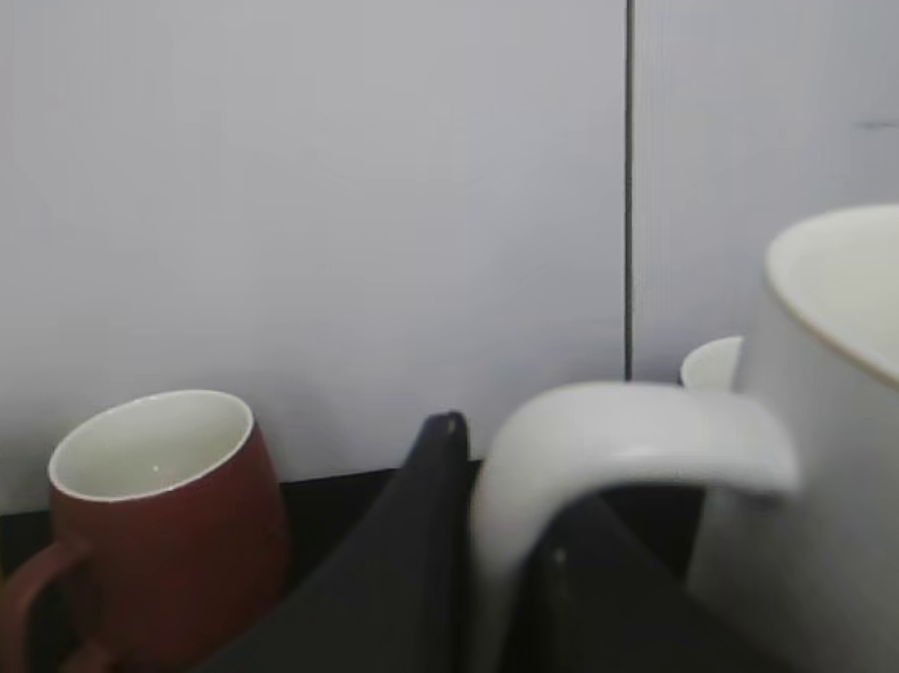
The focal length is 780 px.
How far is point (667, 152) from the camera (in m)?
0.409
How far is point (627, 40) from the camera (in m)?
0.384
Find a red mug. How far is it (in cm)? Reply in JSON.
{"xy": [154, 523], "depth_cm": 28.7}
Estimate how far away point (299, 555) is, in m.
0.379
